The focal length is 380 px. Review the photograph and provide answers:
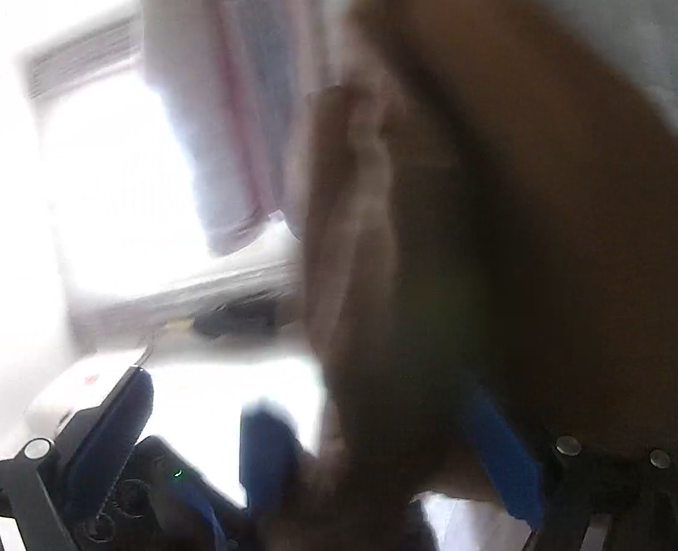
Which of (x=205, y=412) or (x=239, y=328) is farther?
(x=239, y=328)

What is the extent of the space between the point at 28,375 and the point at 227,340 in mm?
1664

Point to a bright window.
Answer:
(117, 176)

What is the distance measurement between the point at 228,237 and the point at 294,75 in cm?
45.7

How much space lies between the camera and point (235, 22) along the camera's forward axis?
613 mm

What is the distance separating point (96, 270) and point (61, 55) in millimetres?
1923

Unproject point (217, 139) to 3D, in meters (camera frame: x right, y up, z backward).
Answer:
(-0.271, 0.310, -0.785)

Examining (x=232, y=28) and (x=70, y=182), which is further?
(x=70, y=182)

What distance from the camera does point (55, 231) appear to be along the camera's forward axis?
2543mm

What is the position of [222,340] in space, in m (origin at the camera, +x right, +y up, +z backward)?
(-0.957, -0.539, -2.973)

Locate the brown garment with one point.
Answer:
(543, 224)

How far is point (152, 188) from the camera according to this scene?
2605mm

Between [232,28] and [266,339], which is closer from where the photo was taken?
[232,28]

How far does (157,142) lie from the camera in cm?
248.3

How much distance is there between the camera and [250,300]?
2.85 meters

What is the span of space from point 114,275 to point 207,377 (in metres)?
1.26

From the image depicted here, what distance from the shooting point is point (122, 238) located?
2706mm

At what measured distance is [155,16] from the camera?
1.811 ft

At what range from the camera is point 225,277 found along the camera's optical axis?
293.3 cm
